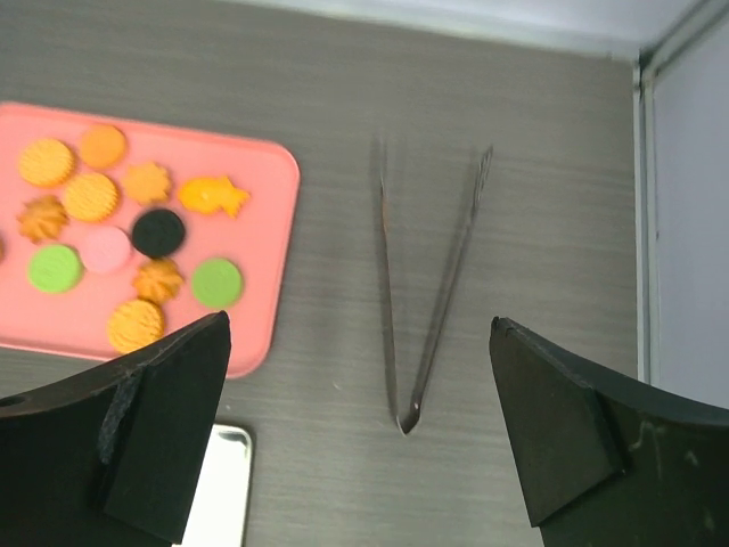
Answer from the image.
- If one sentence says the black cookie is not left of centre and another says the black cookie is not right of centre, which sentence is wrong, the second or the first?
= the first
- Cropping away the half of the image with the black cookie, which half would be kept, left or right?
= right
